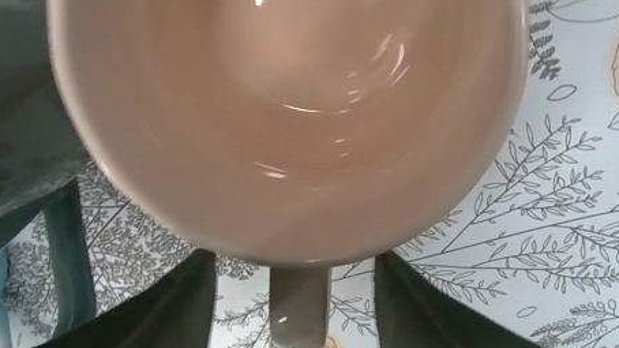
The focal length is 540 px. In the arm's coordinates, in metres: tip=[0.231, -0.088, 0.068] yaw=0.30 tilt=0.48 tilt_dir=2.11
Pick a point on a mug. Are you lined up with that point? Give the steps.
Mug: pixel (199, 161)
Going straight down, the gripper lands at: (315, 178)
Gap right in the picture ≈ -0.017 m
Gap up in the picture ≈ 0.037 m
Picture right, in the arm's axes = (cos(yaw), sin(yaw)) = (cos(0.30), sin(0.30)) = (0.955, 0.296)
Picture up, in the arm's axes = (-sin(yaw), cos(yaw)) = (-0.296, 0.955)
Move = gap right * picture right + gap up * picture up = -0.017 * (0.955, 0.296) + 0.037 * (-0.296, 0.955) = (-0.027, 0.030) m
Target = tip + move = (0.231, -0.088) + (-0.027, 0.030) = (0.204, -0.058) m
Distance to move = sqrt((-0.027)^2 + 0.030^2) = 0.040 m
Lined up (within 0.02 m)? 0.040 >= 0.02, so no
